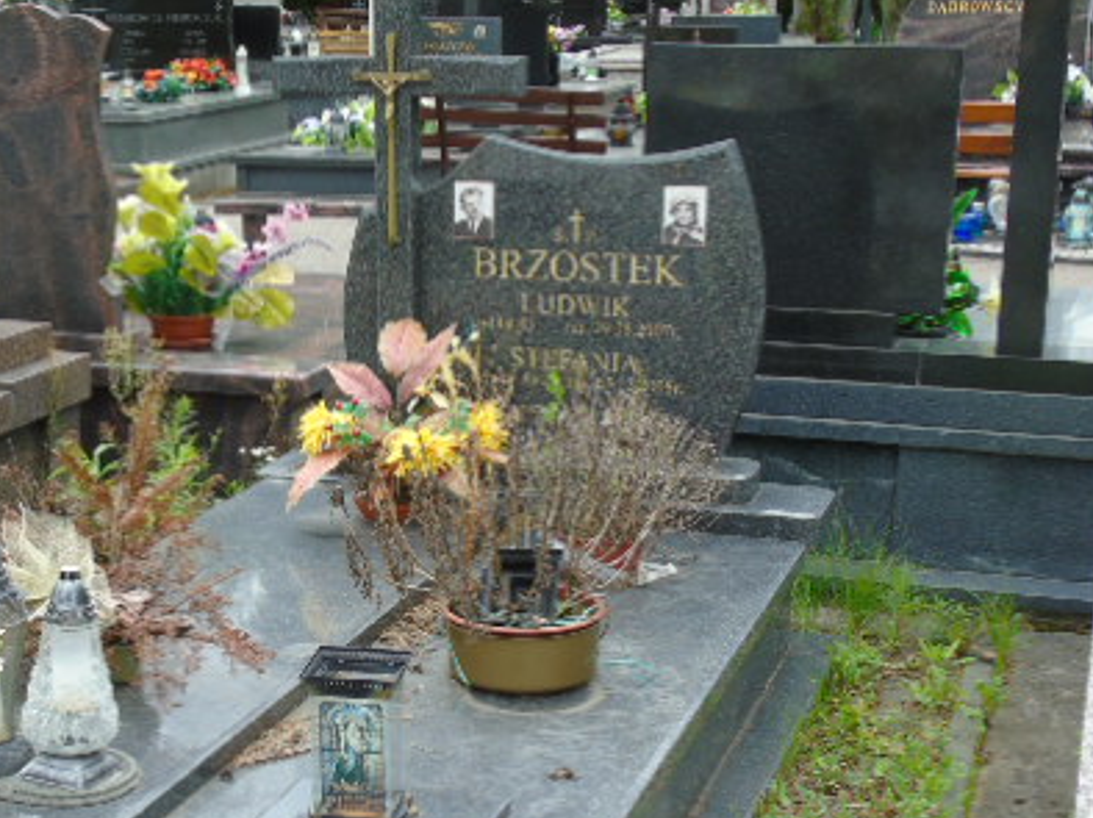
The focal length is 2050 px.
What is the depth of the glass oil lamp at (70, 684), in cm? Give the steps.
Opposite edges: (61, 569), (112, 795)
Physical size ≈ 31.6 cm
Apparent size = √((112 - 61)² + (795 - 569)²) = 232 px
Depth = focal length × physical size / apparent size = 2050 × 31.6 / 232 = 279.2 cm
